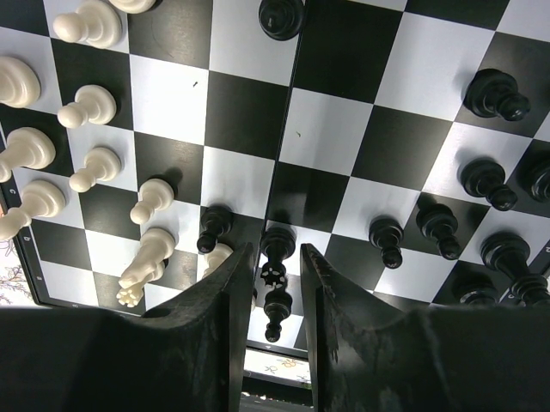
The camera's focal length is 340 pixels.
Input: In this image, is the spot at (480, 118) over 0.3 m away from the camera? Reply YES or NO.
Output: NO
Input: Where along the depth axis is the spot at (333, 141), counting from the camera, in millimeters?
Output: 138 mm
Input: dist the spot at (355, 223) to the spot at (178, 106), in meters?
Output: 0.094 m
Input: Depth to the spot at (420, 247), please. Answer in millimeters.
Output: 162 mm
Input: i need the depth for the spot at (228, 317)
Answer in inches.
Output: 3.2 in
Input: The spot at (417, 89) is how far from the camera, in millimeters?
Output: 124 mm
